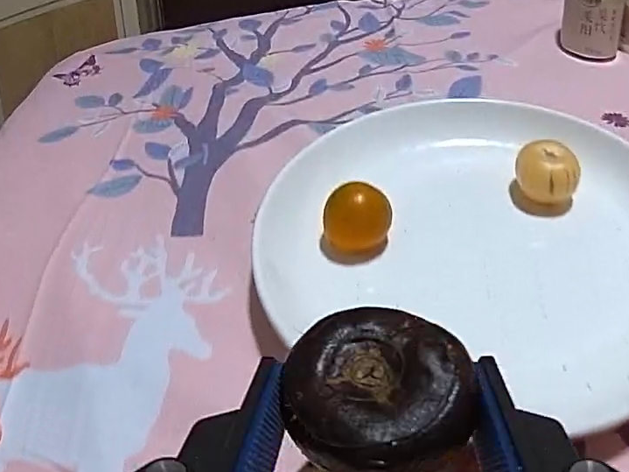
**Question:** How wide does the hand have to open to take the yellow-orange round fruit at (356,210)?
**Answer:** That'd be about 3.8 centimetres.

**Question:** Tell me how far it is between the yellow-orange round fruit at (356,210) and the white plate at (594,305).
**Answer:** Close to 13.8 centimetres.

